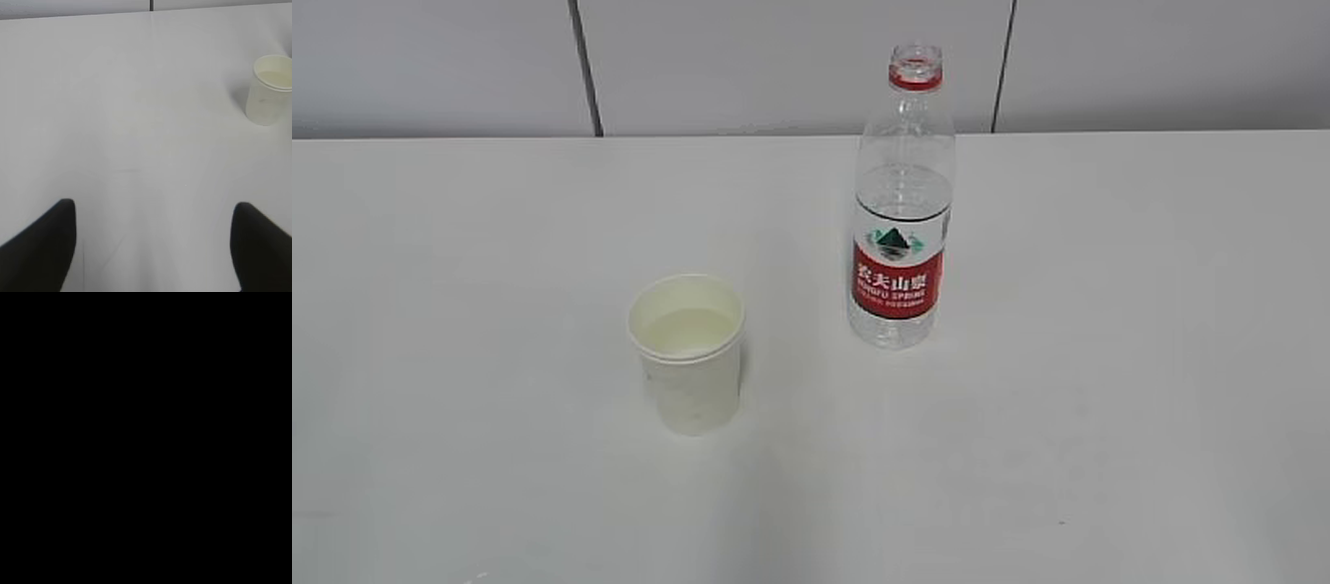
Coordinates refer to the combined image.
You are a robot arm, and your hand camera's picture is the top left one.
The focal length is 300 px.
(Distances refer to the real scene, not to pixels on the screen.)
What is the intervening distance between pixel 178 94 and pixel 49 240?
42.8 centimetres

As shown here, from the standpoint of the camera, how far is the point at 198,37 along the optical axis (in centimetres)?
59.8

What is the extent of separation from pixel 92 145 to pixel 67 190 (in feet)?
0.25

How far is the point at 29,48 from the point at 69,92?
15.4 centimetres

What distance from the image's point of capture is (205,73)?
0.53 metres

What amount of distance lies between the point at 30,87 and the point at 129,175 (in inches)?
9.67

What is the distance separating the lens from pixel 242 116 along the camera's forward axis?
1.527 ft

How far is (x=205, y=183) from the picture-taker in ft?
1.29

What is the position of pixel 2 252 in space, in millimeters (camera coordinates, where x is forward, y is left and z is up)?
(82, 38, -28)

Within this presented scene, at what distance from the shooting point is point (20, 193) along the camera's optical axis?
0.39 meters

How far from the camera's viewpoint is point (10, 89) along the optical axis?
0.50 metres

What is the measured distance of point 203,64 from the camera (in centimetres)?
54.5

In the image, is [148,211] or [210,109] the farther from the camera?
[210,109]

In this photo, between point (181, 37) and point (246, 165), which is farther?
point (181, 37)

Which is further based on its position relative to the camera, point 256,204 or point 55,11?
point 55,11

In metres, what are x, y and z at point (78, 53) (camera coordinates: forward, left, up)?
(0.567, 0.129, 0.176)

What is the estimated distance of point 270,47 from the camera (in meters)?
0.58
